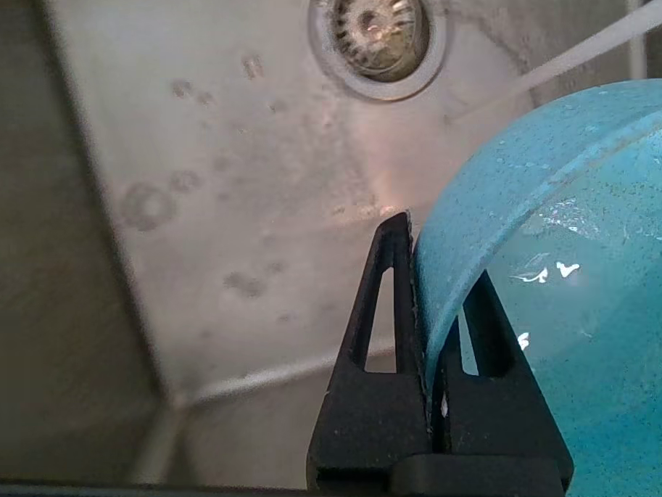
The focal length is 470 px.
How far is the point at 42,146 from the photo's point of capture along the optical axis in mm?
304

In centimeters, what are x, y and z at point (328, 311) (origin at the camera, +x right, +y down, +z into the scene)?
(-0.1, 5.6, 42.1)

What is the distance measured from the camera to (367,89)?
405 mm

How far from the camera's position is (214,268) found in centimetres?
40.2

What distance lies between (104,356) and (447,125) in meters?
0.33

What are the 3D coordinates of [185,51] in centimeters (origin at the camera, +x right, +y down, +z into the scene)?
(-11.3, -15.4, 37.9)

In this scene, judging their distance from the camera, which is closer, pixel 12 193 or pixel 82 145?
pixel 12 193

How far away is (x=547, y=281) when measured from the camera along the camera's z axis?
0.17 meters

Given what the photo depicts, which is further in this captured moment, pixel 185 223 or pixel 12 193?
pixel 185 223

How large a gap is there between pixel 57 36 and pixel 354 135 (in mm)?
233

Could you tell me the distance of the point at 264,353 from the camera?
417 millimetres

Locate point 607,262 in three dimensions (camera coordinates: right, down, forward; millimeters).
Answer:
(100, 5, 161)

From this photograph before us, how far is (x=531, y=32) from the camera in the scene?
0.42 meters

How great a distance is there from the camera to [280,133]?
39.8cm

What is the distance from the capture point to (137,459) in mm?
329

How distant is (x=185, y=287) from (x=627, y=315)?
1.079ft

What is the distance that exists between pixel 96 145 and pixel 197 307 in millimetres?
148

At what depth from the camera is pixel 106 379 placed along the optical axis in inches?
12.41

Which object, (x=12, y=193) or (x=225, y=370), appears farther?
(x=225, y=370)

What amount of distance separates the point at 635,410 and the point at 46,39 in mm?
413

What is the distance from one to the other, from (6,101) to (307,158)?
20.6 centimetres
